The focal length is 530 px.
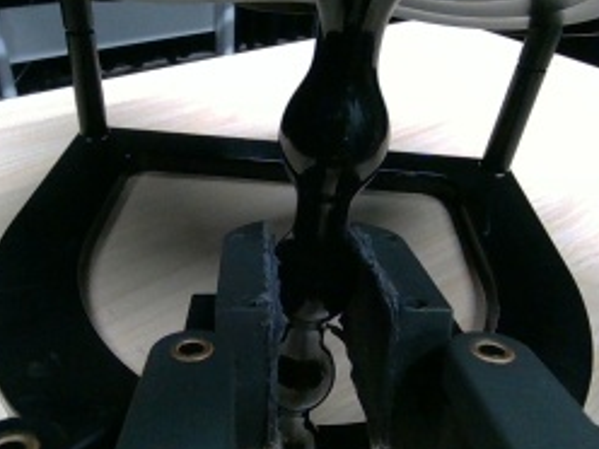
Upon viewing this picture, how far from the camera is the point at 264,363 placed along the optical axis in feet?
0.251

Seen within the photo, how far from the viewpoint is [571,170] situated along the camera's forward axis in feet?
1.208

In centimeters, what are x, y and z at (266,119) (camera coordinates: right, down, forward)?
(-2.5, -7.7, 38.8)

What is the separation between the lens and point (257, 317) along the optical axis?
0.076 metres

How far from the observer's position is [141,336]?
0.216 meters

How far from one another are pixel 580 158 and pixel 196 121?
27.3 centimetres

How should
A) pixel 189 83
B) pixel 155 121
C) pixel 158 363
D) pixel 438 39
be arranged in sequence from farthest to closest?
pixel 438 39
pixel 189 83
pixel 155 121
pixel 158 363

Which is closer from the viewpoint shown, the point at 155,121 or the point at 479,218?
the point at 479,218

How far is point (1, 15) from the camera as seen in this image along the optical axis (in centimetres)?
139.8

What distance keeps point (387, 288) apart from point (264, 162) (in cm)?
24.6

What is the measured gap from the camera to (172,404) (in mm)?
60

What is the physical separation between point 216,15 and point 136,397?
6.264 ft

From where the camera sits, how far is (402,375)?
77 mm

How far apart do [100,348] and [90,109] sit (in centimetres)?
16.3

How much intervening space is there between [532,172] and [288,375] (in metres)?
0.311

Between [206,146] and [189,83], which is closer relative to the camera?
[206,146]

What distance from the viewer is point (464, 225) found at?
0.297 metres

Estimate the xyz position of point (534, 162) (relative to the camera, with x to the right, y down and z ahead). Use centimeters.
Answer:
(16.1, -4.2, 37.2)

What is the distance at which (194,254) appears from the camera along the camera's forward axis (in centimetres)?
26.0

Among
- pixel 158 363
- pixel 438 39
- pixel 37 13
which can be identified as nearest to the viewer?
pixel 158 363

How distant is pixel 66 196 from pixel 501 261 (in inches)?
8.90

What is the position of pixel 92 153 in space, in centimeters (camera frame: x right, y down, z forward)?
(-12.4, -4.3, 30.8)

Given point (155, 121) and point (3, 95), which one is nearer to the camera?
point (155, 121)
